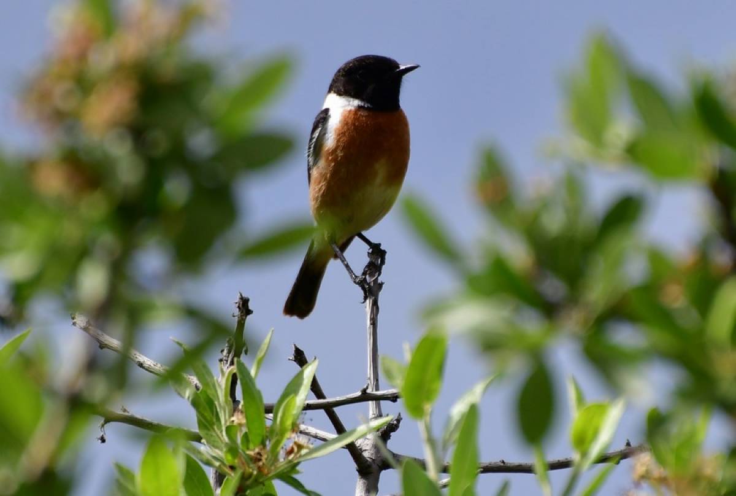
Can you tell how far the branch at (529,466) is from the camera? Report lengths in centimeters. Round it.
Close to 69 cm.
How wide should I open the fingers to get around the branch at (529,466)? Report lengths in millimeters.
roughly 4 mm
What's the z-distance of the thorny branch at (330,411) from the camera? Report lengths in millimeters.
Estimated at 707 mm.
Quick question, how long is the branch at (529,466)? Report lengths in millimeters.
It comes to about 129 mm.
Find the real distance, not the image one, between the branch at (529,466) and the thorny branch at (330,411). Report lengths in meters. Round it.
Approximately 0.10 m.
